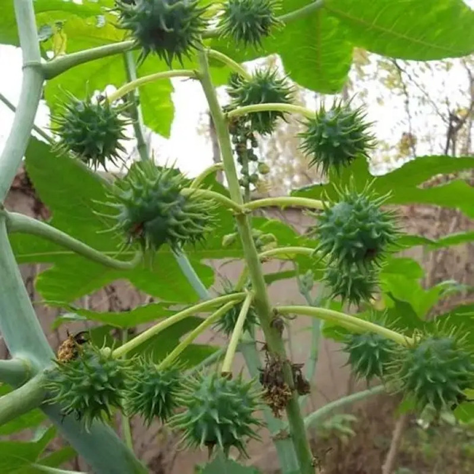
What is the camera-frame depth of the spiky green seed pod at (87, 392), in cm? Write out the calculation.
Edges: (49, 371), (120, 408)
Actual size across the view ≈ 2.3 cm
Apparent size = √((120 − 49)² + (408 − 371)²) = 80 px
Focal length ≈ 570 px
Distance from the camera = focal length × actual size / apparent size = 570 × 2.3 / 80 = 16.4 cm
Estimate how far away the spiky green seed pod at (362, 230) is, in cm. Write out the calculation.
Edges: (314, 230), (400, 230)
Actual size across the view ≈ 2.5 cm
Apparent size = 400 − 314 = 86 px
Distance from the camera = focal length × actual size / apparent size = 570 × 2.5 / 86 = 16.6 cm
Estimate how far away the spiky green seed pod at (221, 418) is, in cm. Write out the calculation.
Edges: (168, 423), (261, 423)
Actual size across the view ≈ 2.6 cm
Apparent size = 261 − 168 = 93 px
Distance from the camera = focal length × actual size / apparent size = 570 × 2.6 / 93 = 15.9 cm
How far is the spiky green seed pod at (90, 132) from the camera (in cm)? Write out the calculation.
Edges: (50, 125), (128, 125)
Actual size across the view ≈ 2.6 cm
Apparent size = 128 − 50 = 78 px
Distance from the camera = focal length × actual size / apparent size = 570 × 2.6 / 78 = 19.0 cm
